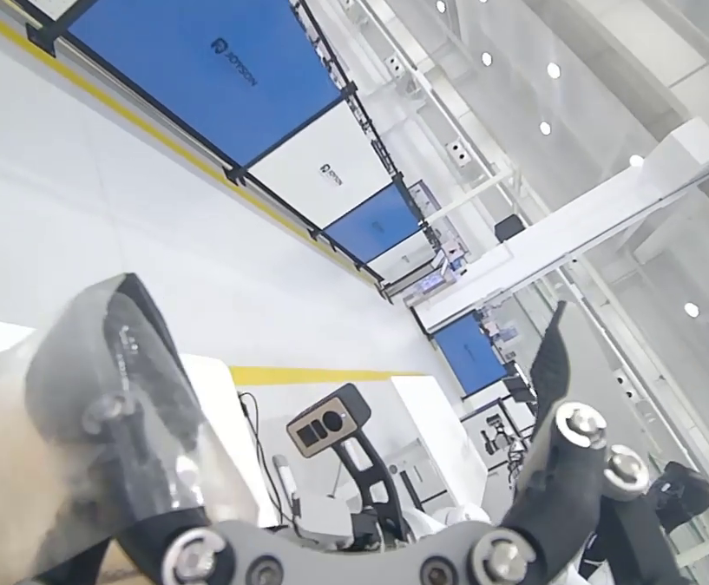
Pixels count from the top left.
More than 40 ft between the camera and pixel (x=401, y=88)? no
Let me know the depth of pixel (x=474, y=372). 24.8 ft
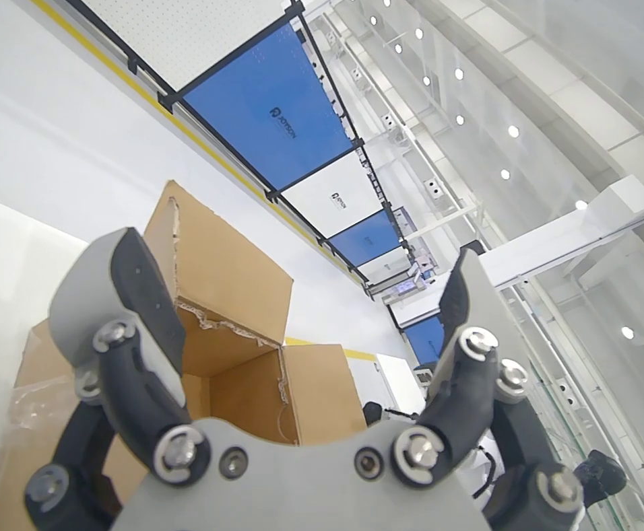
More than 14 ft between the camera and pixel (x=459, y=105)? yes
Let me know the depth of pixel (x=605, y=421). 25.7 ft
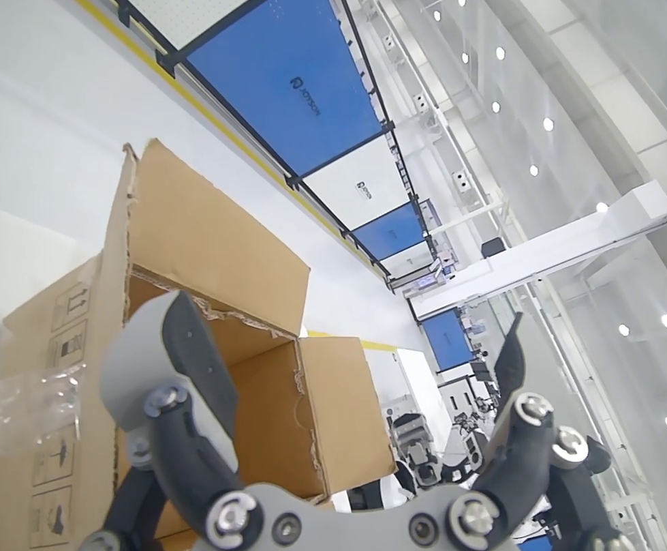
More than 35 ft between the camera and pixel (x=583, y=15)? no
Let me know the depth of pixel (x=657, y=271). 20.2 ft
